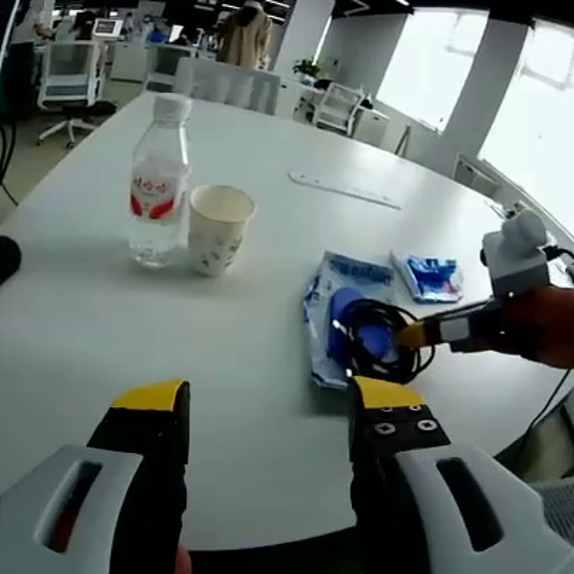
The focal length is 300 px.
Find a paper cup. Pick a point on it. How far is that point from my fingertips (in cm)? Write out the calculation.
Where the fingertips would meet: pixel (264, 368), depth ≈ 12.4 cm
Paper cup: pixel (221, 210), depth ≈ 31.3 cm
Forward = object depth - fingertip depth = 31.3 - 12.4 = 18.9 cm
Right of the fingertips ≈ -4.9 cm
Down from the fingertips ≈ -9.5 cm
Straight-line distance = √(forward² + right² + down²) = √(18.9² + (-4.9)² + (-9.5)²) = 21.7 cm
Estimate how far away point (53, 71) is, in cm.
156.5
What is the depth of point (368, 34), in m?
4.190
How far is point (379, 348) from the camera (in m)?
0.291
